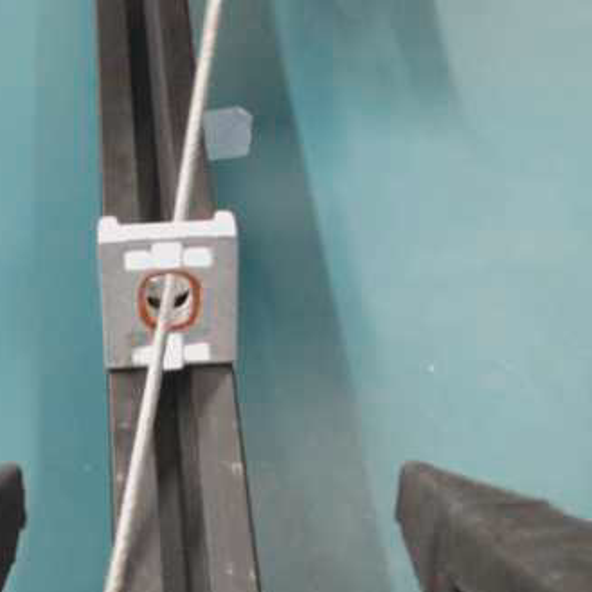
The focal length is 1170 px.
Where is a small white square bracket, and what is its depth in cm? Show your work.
Pixel: (139, 252)
Opposite edges: (102, 294), (236, 287)
Size in pixels = √((236 - 102)² + (294 - 287)²) = 134 px
Actual size ≈ 1.9 cm
Distance = focal length · actual size / size in pixels = 1170 · 1.9 / 134 = 16.6 cm
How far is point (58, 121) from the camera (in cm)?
27.5
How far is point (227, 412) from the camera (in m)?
0.175
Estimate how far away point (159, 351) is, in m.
0.173
